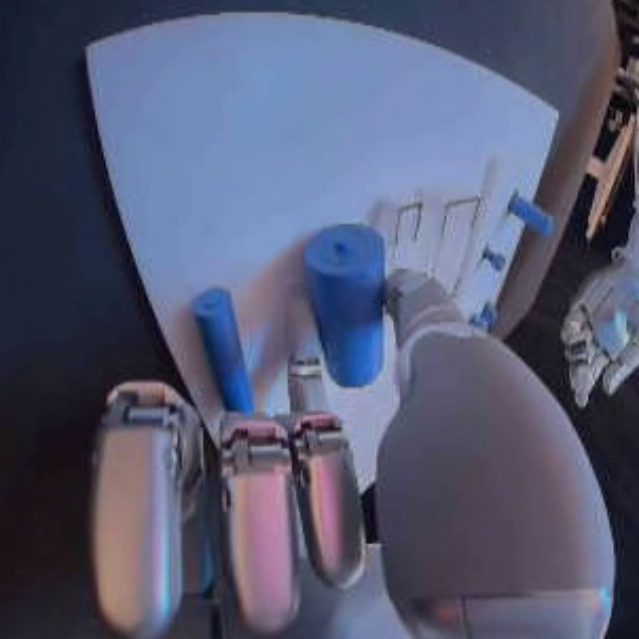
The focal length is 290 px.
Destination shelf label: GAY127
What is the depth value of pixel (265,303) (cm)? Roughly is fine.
~12cm
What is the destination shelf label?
GAY127
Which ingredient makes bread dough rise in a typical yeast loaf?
Yeast
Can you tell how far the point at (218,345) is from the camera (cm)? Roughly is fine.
~10cm
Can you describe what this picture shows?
A robotic hand reaches over a pale fan-shaped board with blue cylinders of different sizes on it, against a dark background.
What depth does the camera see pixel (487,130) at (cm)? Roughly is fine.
~16cm
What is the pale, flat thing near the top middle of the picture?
It is a pale, fan-shaped board.
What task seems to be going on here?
Handling pegs on a board
